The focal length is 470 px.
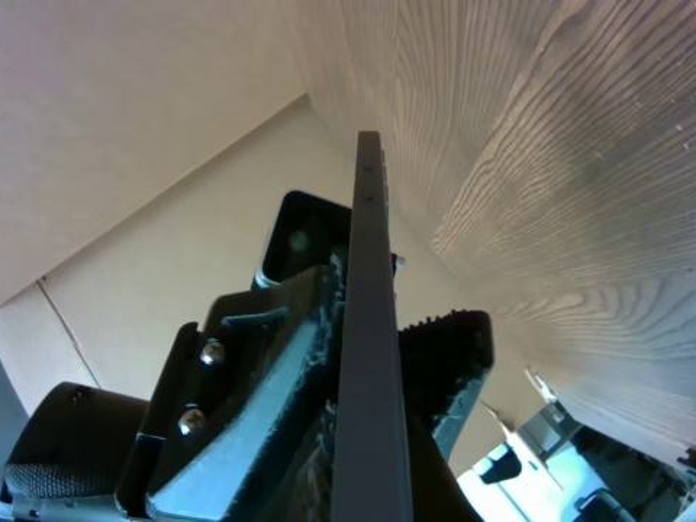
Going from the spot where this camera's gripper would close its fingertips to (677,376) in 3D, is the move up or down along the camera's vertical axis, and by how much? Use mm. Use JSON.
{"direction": "down", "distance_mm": 62}

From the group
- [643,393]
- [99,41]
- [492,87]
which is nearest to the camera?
[492,87]

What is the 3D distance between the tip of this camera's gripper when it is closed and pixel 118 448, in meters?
0.150

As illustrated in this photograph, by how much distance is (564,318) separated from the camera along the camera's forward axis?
505mm

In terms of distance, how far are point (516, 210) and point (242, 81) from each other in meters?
0.525

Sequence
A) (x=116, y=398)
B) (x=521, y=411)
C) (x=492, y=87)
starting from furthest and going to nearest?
1. (x=521, y=411)
2. (x=492, y=87)
3. (x=116, y=398)

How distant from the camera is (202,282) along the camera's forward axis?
38.40 inches

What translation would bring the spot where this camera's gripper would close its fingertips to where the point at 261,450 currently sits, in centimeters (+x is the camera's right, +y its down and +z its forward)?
(-2.8, 1.1, 2.0)

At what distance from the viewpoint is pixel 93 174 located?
73.4 cm

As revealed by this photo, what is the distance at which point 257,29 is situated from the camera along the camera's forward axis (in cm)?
68.3

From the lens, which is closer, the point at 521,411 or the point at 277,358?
the point at 277,358

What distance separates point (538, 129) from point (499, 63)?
5.3cm

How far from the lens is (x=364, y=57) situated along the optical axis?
511mm

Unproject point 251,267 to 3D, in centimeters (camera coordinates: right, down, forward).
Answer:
(-19.2, 1.3, 96.8)

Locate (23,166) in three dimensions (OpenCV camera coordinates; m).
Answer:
(-0.417, -0.123, 0.637)

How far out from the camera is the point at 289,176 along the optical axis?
3.238 ft

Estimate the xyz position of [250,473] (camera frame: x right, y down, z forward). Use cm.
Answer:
(-2.4, 5.2, 11.8)

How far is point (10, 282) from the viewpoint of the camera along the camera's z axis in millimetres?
840

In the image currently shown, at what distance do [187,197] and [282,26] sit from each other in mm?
436

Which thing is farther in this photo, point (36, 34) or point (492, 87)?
point (36, 34)

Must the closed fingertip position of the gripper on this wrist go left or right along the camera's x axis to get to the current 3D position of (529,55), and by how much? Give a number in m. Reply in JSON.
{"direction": "right", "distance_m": 0.102}

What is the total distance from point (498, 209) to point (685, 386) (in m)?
0.225

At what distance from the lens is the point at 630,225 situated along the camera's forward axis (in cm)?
29.4

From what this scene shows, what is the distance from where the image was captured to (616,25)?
0.673 ft

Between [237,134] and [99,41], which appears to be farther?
[237,134]

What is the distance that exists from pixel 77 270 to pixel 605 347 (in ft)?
3.240

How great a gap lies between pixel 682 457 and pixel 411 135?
0.464 metres
